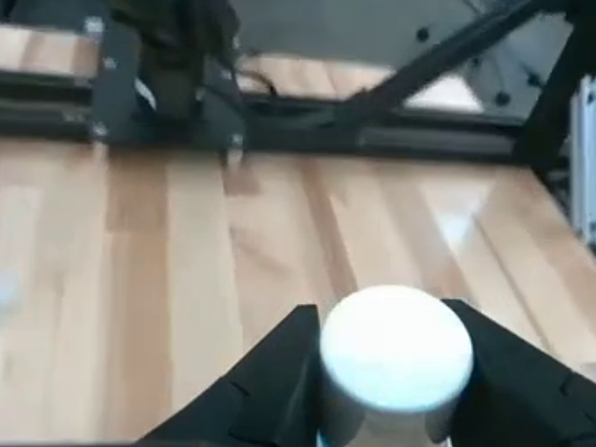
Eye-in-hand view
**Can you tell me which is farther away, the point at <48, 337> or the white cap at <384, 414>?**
The point at <48, 337> is further.

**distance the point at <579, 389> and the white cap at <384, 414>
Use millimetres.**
Just about 26 mm.

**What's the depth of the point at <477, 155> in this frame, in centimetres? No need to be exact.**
56 cm or so.

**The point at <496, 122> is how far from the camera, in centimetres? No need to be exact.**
The depth is 59 cm.

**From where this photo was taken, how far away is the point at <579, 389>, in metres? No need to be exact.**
Roughly 0.07 m from the viewpoint.

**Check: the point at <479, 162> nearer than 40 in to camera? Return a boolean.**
True

